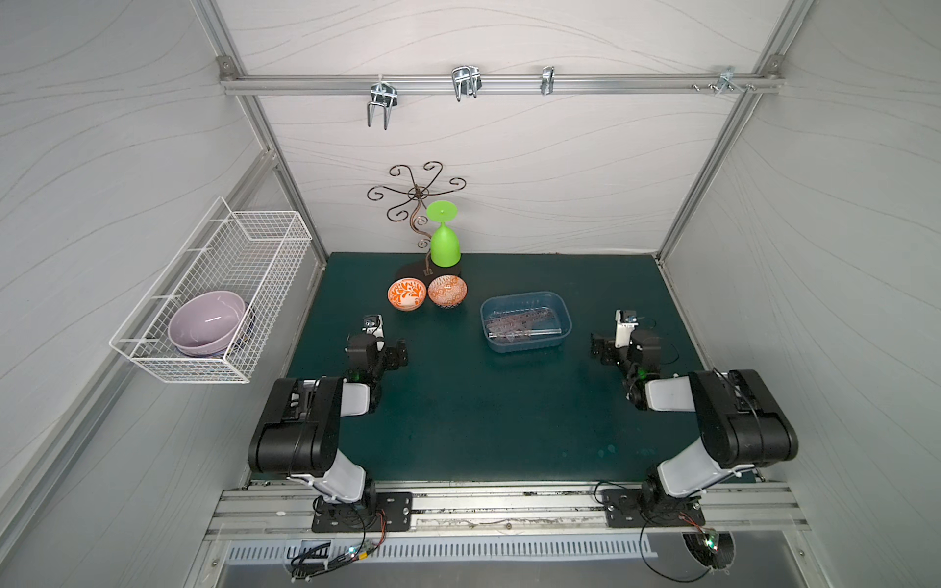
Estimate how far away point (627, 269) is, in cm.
121.4
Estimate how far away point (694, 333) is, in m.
1.096
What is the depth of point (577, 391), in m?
0.925
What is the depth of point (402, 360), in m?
0.902
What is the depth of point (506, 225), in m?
1.188
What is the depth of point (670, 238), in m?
1.189
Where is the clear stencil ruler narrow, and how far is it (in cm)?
(499, 320), 105.0 cm
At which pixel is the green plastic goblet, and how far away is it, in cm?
(445, 252), 95.5 cm
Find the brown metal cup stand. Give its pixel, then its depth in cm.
(397, 215), 87.3 cm
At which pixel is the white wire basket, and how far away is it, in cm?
(242, 267), 77.1 cm
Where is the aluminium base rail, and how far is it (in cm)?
(442, 510), 76.4 cm
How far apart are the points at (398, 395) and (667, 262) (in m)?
1.008
